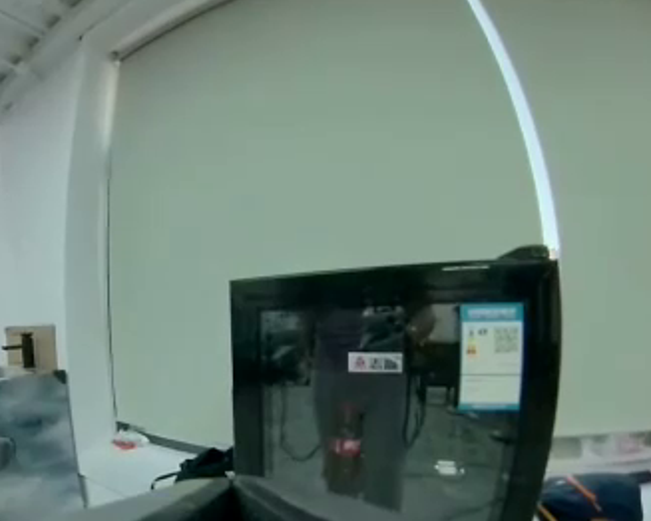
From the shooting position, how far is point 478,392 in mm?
300

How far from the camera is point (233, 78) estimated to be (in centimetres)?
117.7

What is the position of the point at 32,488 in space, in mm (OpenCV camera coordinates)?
(-1084, 850, 570)

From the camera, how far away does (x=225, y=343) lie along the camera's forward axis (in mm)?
1009

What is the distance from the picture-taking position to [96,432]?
36.94 inches

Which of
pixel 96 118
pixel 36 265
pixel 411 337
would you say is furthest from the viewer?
pixel 96 118

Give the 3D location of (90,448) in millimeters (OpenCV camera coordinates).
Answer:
(-1013, 819, 884)

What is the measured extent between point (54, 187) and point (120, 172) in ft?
1.098

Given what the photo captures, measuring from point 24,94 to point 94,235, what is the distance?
1421mm

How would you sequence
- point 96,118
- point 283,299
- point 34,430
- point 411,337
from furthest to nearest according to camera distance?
point 96,118
point 34,430
point 283,299
point 411,337

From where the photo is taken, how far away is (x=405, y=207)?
0.969m

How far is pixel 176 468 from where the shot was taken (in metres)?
0.903

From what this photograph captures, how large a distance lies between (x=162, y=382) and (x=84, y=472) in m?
0.584

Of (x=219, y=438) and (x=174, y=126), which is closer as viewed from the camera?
(x=219, y=438)

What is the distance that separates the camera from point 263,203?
105.9 centimetres

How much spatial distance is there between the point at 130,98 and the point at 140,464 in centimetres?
180.9

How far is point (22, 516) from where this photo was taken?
0.481 metres

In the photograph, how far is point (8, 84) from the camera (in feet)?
4.176

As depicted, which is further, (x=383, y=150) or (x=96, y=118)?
(x=96, y=118)

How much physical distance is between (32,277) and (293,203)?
1309mm

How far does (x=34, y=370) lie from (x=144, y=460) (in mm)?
630

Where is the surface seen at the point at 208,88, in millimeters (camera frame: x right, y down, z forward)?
(-458, -770, 1199)

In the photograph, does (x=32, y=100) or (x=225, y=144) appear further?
(x=32, y=100)
